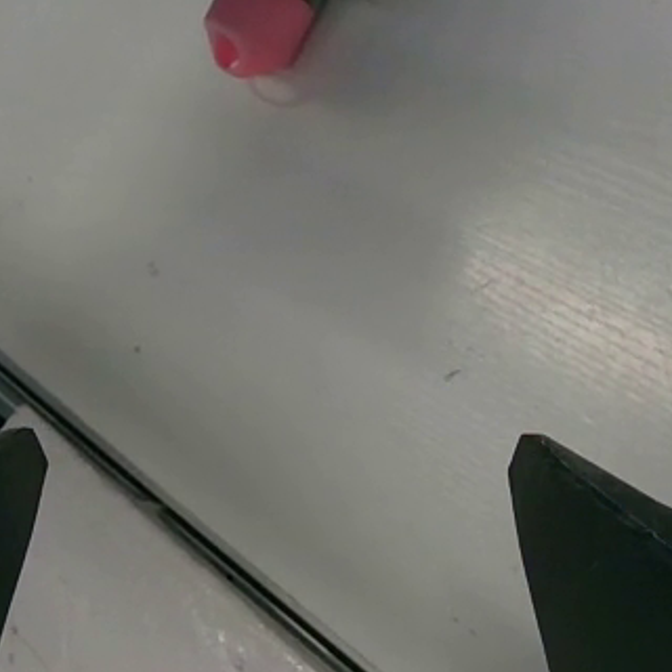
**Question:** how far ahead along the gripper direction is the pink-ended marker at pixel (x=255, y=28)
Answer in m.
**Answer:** About 0.255 meters along the axis.

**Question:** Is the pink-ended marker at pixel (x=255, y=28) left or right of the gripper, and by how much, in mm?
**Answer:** Close to 17 millimeters left.

